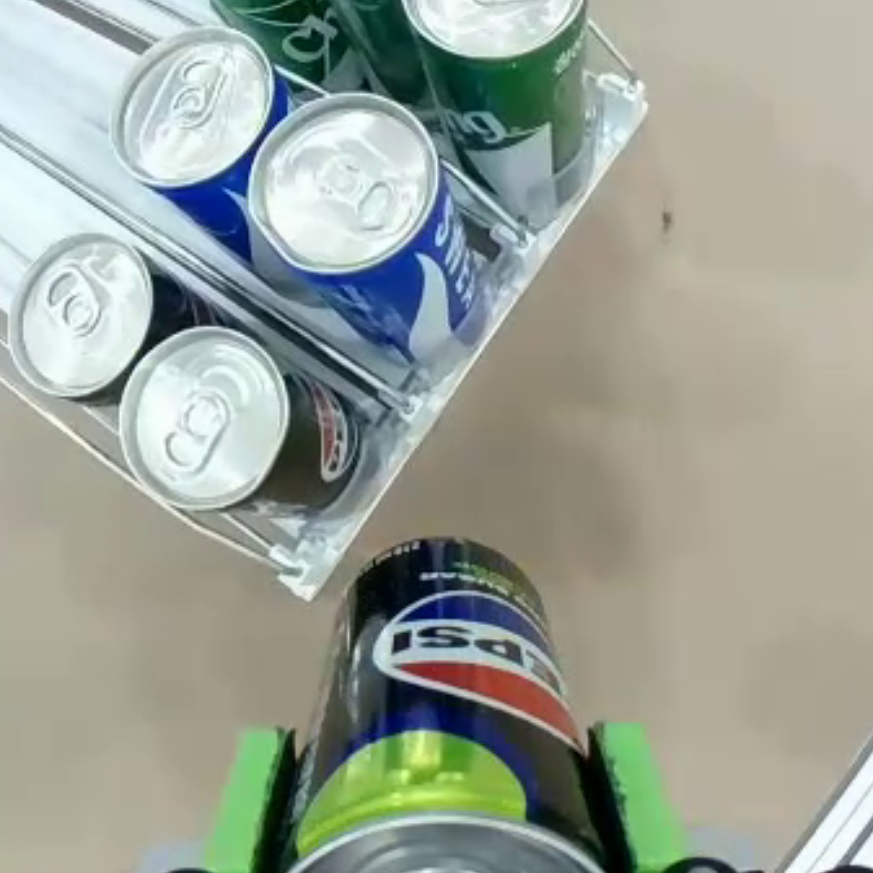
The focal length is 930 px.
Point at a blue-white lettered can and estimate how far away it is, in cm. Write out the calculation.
Location: (353, 203)
Opposite edges: (289, 260), (451, 200)
Span in pixels = sqrt((451 - 289)^2 + (260 - 200)^2) = 173 px
Physical span ≈ 4.7 cm
Depth = focal length * physical span / span in pixels = 930 * 4.7 / 173 = 25.3 cm
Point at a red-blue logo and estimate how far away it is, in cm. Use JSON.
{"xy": [470, 643], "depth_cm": 14.8}
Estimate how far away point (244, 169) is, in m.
0.246
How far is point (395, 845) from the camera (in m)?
0.105
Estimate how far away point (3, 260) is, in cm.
40.2
